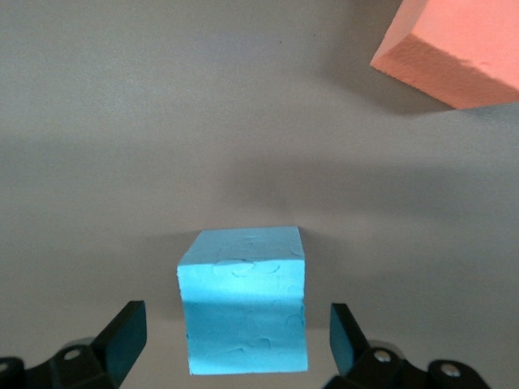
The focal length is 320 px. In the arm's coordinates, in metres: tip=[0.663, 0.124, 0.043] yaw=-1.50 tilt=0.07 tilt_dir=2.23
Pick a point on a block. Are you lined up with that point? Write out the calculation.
Block: at (240, 275)
Going straight down, the gripper lands at: (240, 309)
Error right in the picture ~ 0.002 m
Error up in the picture ~ 0.024 m
Picture right, in the arm's axes = (cos(yaw), sin(yaw)) = (cos(-1.50), sin(-1.50)) = (0.071, -0.997)
Picture up, in the arm's axes = (-sin(yaw), cos(yaw)) = (0.997, 0.071)
Move = error right * picture right + error up * picture up = 0.002 * (0.071, -0.997) + 0.024 * (0.997, 0.071) = (0.024, 0.000) m
Target = tip + move = (0.663, 0.124) + (0.024, 0.000) = (0.687, 0.124) m
Distance to move = sqrt(0.024**2 + 0.000**2) = 0.024 m
Lined up (within 0.02 m)? 0.024 >= 0.02, so no
